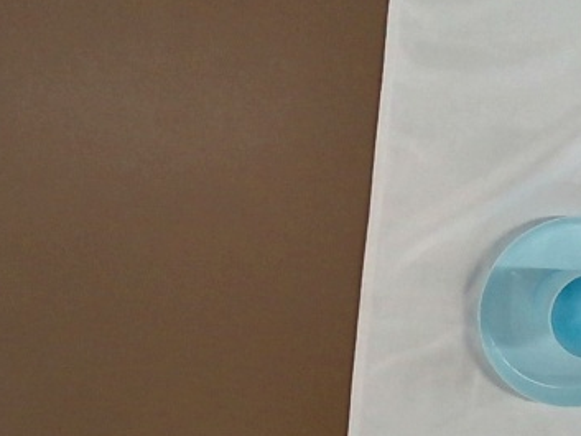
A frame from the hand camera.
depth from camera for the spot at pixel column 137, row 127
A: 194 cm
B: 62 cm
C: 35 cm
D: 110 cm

B

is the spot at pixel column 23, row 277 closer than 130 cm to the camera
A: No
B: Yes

B

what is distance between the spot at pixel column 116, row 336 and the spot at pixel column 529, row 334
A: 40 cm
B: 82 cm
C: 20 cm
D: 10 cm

A

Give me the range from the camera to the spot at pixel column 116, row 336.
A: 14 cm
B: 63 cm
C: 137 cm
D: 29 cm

B

